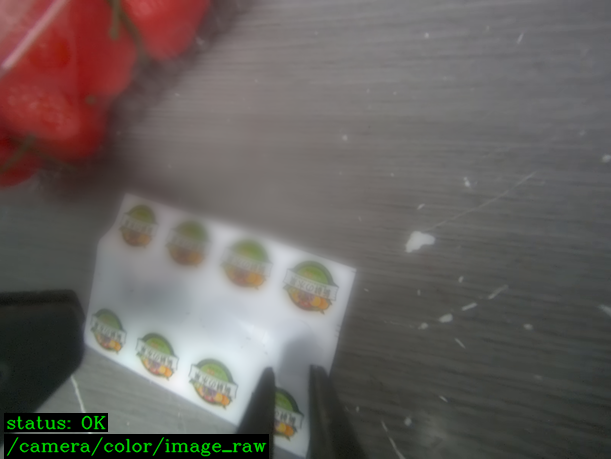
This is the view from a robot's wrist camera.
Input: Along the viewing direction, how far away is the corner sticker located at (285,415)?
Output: 0.102 meters
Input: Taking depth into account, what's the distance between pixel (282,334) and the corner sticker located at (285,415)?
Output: 0.030 meters
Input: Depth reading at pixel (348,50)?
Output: 0.112 meters
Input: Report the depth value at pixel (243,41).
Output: 0.121 meters
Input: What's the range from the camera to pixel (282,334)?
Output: 0.105 meters
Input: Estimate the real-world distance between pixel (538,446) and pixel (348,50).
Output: 0.155 meters
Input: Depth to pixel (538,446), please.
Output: 0.089 meters
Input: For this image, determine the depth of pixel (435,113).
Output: 0.104 meters
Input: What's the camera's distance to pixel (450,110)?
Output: 0.103 meters
